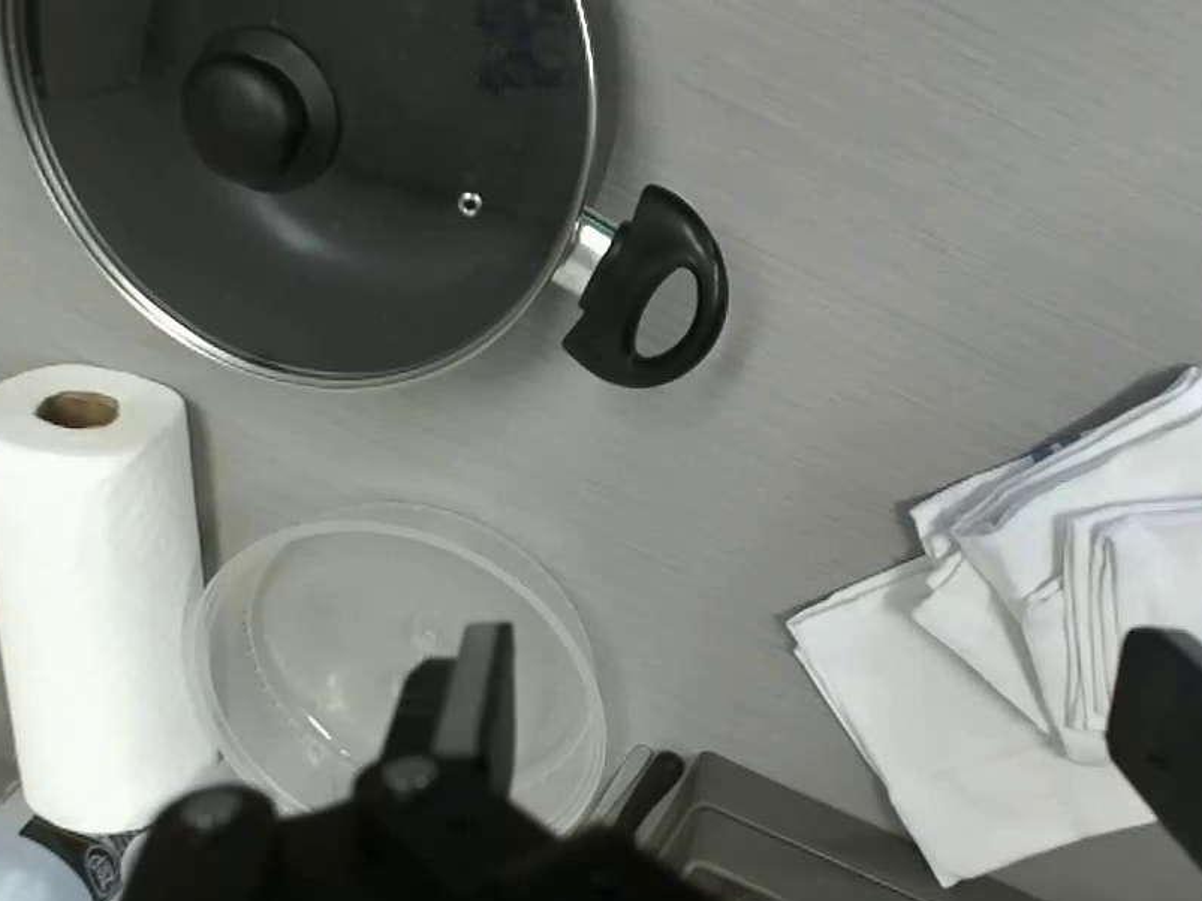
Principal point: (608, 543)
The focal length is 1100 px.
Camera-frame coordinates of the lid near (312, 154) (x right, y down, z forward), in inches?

(-4.3, -5.7, 16.0)

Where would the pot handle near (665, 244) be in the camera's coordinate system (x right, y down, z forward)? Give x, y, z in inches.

(0.9, -4.7, 17.1)

